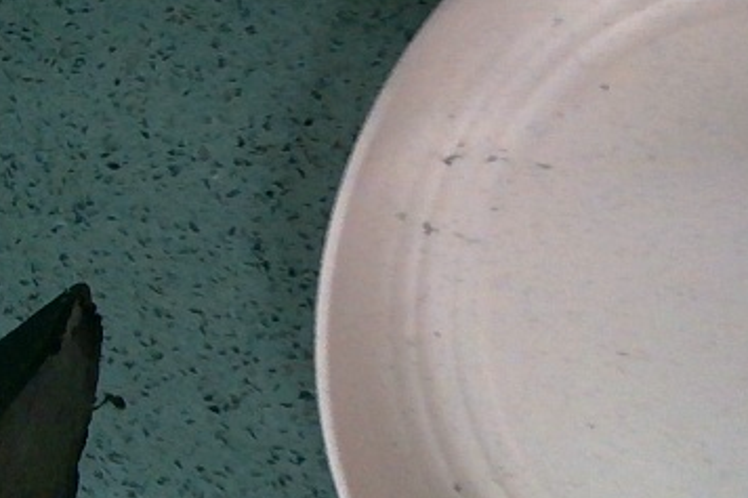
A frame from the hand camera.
**Question:** What is the depth gap between the gripper fingertips and the cream plate at <734, 80>, along the approach direction only?
[a] 7 inches
[b] 4 inches
**Answer:** b

**Question:** how far left-right is the cream plate at <734, 80> relative to the hand
[a] left 3 inches
[b] right 3 inches
**Answer:** b

